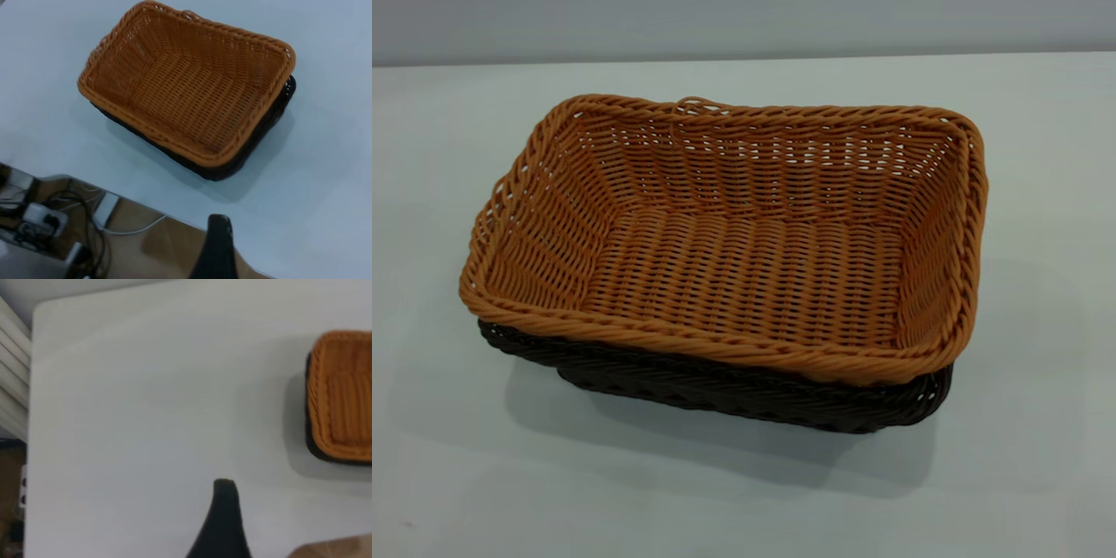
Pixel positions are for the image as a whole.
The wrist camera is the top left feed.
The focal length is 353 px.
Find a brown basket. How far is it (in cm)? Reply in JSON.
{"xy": [192, 87], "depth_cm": 58.8}
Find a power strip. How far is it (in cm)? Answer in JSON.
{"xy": [40, 224], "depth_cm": 142.7}
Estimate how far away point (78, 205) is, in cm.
151.8
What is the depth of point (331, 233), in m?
0.500
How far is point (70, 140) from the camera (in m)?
0.667
